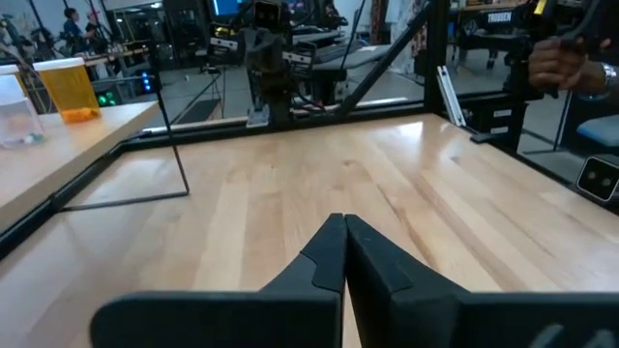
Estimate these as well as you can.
How far does the camera sit from the spot at x=551, y=107?
[A] 77.8cm
[B] 324.0cm
[C] 158.8cm
-> B
Say which is more distant from the camera: the spot at x=574, y=213 or the spot at x=114, y=31.
[A] the spot at x=574, y=213
[B] the spot at x=114, y=31
-> B
depth from camera for the spot at x=233, y=219
[A] 40.9cm
[B] 10.3cm
[C] 20.5cm
-> A
